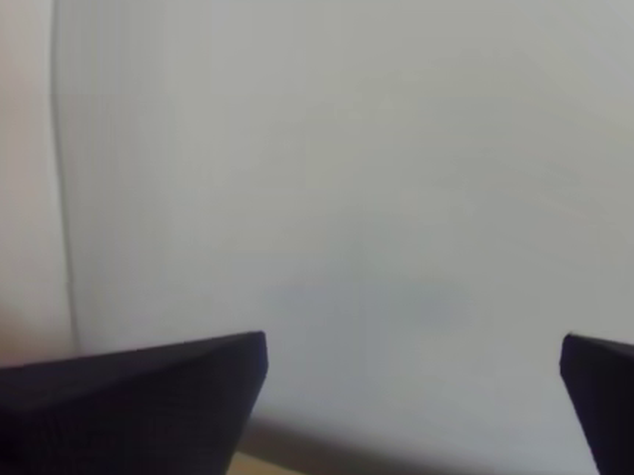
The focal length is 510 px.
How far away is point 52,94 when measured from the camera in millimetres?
560

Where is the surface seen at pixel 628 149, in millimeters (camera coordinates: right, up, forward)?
(245, 70, 344)

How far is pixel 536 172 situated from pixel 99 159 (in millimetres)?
472

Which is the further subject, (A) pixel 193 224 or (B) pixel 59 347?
(B) pixel 59 347

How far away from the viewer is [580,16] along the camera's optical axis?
12.59 inches

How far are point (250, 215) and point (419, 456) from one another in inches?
13.21

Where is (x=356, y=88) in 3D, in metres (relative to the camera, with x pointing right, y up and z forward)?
(0.031, 0.124, 0.410)

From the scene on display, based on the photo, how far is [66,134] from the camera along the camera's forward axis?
57.0 cm

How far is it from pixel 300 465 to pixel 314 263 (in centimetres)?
31.0

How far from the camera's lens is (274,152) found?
462mm

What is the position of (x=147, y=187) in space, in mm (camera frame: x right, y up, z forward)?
(-188, 53, 538)

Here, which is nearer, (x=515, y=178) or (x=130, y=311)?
(x=515, y=178)

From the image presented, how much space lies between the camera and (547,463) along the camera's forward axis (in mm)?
491

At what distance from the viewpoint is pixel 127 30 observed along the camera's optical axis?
477 millimetres

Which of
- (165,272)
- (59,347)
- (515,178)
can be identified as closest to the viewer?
(515,178)

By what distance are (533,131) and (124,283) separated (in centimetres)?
50.5

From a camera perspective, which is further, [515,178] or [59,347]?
[59,347]

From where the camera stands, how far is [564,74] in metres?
0.342

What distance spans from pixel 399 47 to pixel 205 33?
18.7 centimetres

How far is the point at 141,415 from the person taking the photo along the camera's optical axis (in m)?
0.067

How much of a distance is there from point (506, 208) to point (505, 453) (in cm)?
29.3

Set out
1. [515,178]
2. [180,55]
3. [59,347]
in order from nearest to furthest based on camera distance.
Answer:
[515,178], [180,55], [59,347]

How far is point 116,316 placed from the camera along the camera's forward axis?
2.134ft
